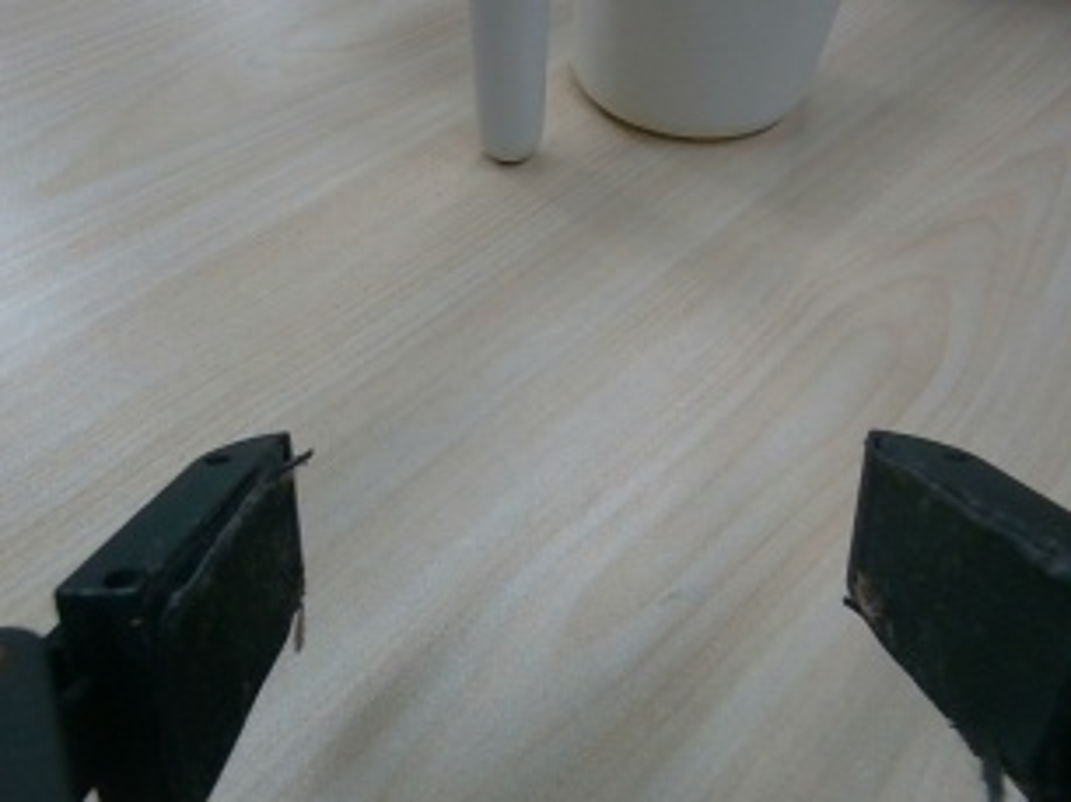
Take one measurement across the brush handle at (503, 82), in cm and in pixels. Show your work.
Actual span ≈ 1.7 cm
Edges: (474, 82), (544, 82)
Span in pixels = 544 - 474 = 70 px
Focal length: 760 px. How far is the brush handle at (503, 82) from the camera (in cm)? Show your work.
Distance = focal length × actual span / span in pixels = 760 × 1.7 / 70 = 18.5 cm
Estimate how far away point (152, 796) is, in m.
0.07
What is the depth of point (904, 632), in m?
0.09
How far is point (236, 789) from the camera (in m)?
0.11
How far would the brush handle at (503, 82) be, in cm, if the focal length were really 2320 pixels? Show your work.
Distance = focal length × actual span / span in pixels = 2320 × 1.7 / 70 = 56.3 cm
